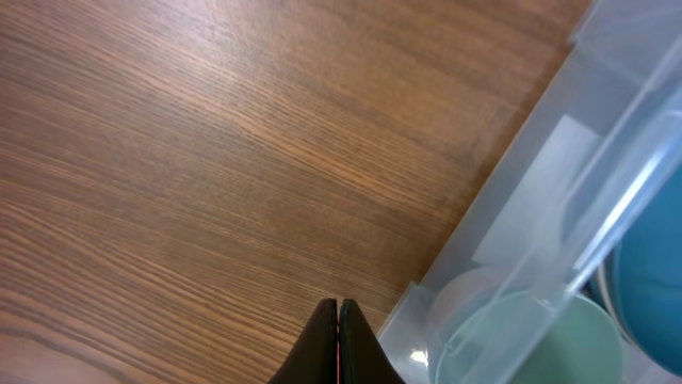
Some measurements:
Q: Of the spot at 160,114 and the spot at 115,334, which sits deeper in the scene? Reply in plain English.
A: The spot at 115,334 sits farther back.
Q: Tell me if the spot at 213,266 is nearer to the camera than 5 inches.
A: No.
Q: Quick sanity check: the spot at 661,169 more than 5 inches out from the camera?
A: Yes.
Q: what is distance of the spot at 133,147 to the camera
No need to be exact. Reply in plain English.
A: Looks like 10 inches.
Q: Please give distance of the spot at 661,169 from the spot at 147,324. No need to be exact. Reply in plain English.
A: I'd say 16 inches.
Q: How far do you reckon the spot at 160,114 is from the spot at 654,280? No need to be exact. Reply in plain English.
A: approx 15 inches
